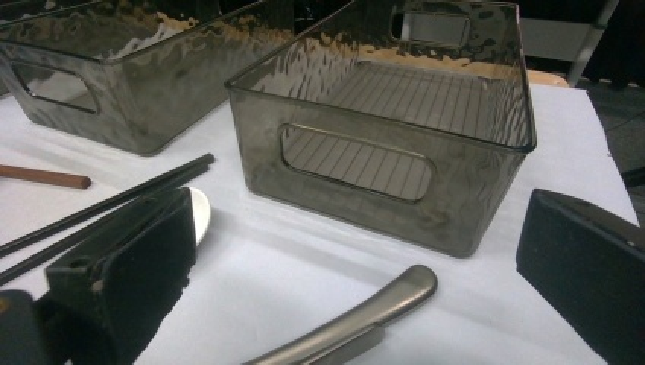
depth margin the surface at (207,166) over the metal spoon at (358,320): 94 mm
the surface at (329,260) depth value: 184 mm
distance camera to the surface at (469,98): 330 mm
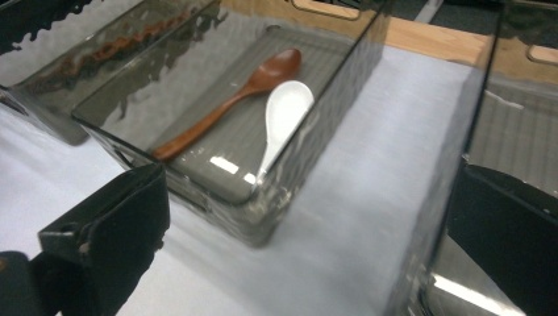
the glossy white soup spoon at (282,119) depth value: 254 mm
distance camera to the surface at (170,163): 258 mm
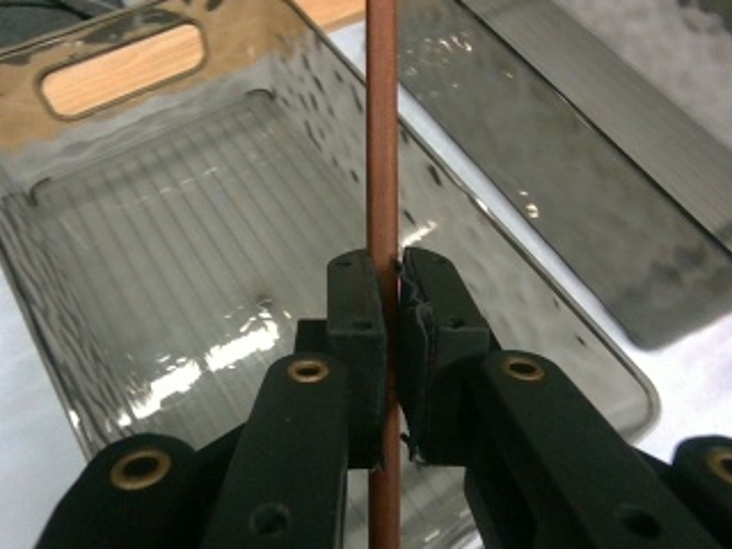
the surface at (280,40) depth value: 257 mm
distance camera to the surface at (589,369): 181 mm
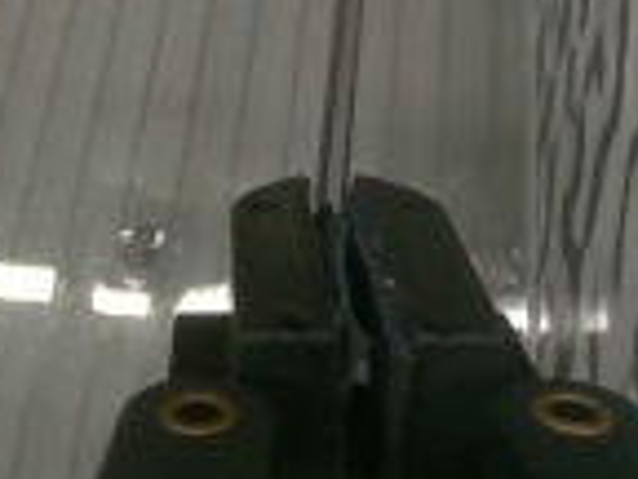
the surface at (626,436) depth value: 71 mm
distance camera to the surface at (449,28): 211 mm
